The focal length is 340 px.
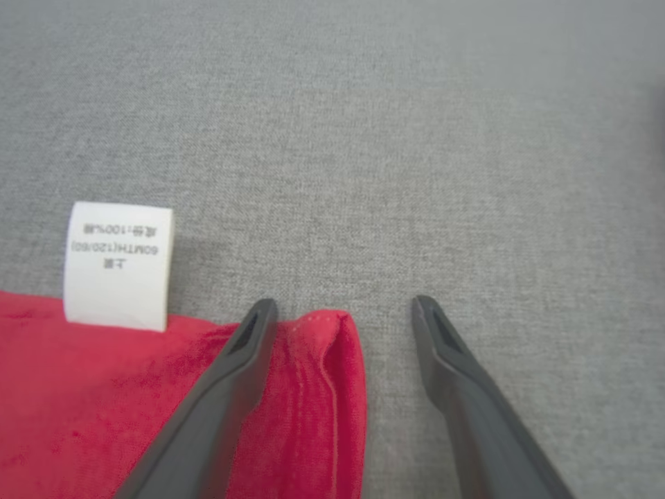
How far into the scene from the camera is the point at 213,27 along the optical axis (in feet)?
0.568

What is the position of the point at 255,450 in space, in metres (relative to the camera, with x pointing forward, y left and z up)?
(0.081, 0.018, -0.048)

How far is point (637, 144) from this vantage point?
125 mm

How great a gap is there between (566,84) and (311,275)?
0.454ft

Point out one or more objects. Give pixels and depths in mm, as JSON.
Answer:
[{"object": "label", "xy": [117, 264], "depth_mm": 88}]

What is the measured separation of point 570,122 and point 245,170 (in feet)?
0.415

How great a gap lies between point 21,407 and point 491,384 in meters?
0.115

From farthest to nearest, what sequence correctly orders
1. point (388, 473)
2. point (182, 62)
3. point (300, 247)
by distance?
point (182, 62), point (300, 247), point (388, 473)

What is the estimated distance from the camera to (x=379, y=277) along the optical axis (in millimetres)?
102

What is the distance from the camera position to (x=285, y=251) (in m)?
0.106

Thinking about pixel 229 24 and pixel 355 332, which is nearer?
pixel 355 332

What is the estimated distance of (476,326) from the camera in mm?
94

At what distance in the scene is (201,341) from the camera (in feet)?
0.302

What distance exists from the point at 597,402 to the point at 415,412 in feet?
0.156

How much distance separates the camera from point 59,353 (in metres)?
0.090

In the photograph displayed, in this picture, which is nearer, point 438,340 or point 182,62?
point 438,340

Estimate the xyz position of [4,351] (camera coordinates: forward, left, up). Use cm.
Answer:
(9.1, 9.0, -2.8)

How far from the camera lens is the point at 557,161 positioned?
12.1cm
